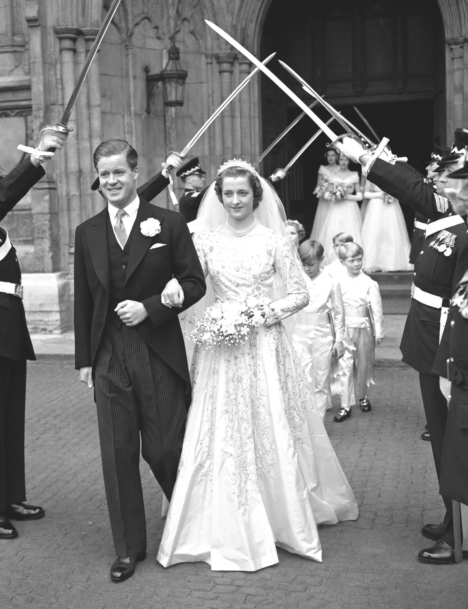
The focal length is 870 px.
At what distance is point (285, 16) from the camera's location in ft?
49.0

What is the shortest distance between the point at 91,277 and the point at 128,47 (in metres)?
8.10

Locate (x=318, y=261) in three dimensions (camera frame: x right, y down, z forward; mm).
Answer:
(665, -341, 6809)

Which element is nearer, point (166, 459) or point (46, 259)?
point (166, 459)

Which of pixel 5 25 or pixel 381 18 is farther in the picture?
pixel 381 18

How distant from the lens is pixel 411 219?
18.5m

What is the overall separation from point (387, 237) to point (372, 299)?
618 centimetres

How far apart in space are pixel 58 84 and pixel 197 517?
7891mm

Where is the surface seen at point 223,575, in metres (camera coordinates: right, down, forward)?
(-0.05, 1.33, 4.27)

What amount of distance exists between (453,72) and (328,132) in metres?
8.05

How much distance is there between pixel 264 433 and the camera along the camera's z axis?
4.48 metres

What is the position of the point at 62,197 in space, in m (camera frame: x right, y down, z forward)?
(-2.20, -1.37, 11.13)

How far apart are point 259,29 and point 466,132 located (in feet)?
31.1

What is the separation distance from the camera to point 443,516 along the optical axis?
4934mm

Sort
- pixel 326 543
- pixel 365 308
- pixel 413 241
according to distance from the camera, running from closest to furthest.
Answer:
pixel 326 543 → pixel 365 308 → pixel 413 241

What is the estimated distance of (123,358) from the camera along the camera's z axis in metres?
4.37

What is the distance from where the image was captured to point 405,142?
18.6 meters

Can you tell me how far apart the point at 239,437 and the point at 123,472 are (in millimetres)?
611

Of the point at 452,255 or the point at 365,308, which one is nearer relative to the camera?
the point at 452,255

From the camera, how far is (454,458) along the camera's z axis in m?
3.48

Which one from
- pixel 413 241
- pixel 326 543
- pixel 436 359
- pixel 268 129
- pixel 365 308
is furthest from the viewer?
pixel 268 129

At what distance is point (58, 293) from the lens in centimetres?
1090

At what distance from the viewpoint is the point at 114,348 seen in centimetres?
438
